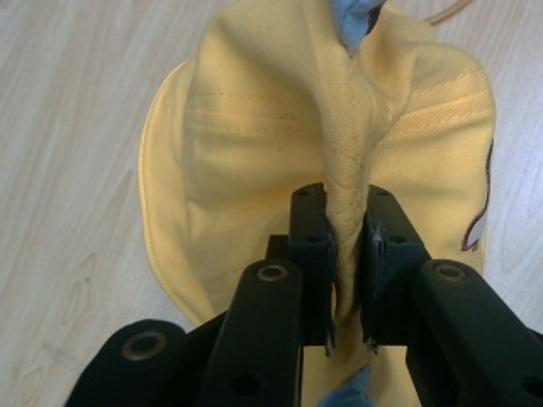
Along the optical axis, pixel (65, 33) is offset behind the yellow hat near (345, 195) by 24.6 cm.
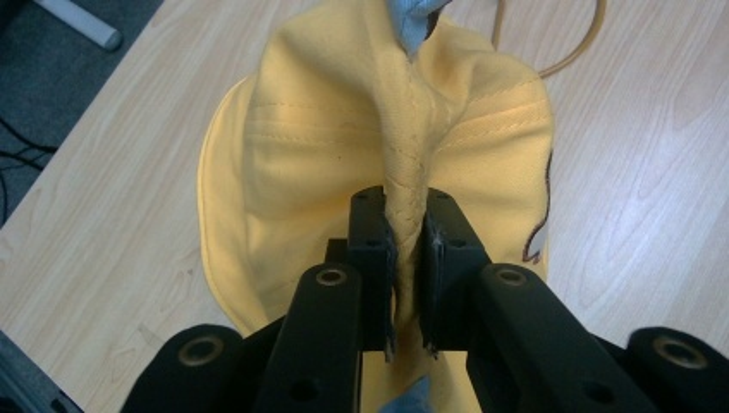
Along the optical axis, pixel (597, 104) is offset behind pixel (327, 176) by 14.9 cm.
